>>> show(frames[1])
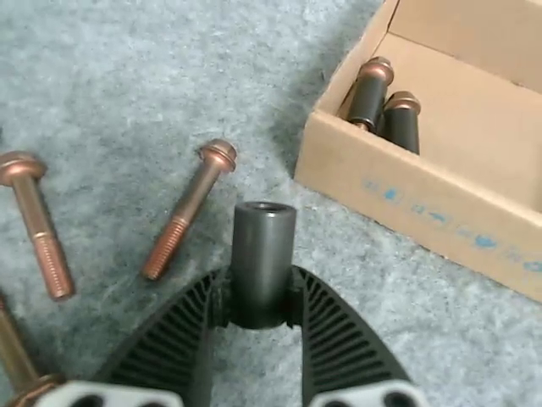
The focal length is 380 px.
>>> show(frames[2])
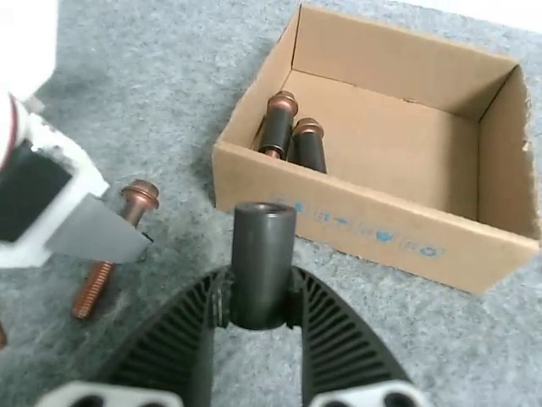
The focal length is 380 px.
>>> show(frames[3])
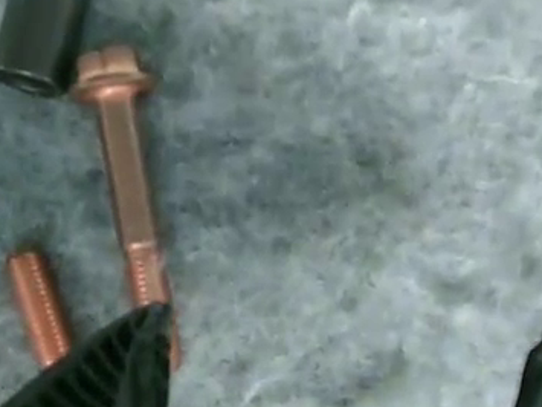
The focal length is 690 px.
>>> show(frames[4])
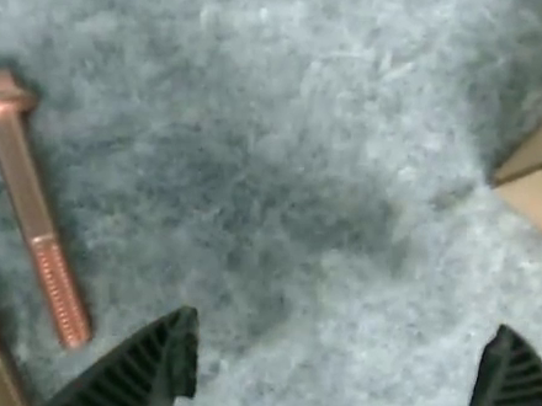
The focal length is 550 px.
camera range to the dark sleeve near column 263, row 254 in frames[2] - 12 centimeters
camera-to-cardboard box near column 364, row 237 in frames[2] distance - 19 centimeters
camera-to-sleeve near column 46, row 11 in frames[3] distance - 15 centimeters
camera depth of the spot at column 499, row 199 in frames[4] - 16 centimeters
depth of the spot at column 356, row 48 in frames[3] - 17 centimeters
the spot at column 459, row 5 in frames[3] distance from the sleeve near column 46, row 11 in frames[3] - 10 centimeters
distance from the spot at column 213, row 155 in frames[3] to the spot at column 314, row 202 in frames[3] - 3 centimeters
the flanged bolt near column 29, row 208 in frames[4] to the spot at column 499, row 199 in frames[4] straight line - 13 centimeters
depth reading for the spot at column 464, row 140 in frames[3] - 17 centimeters
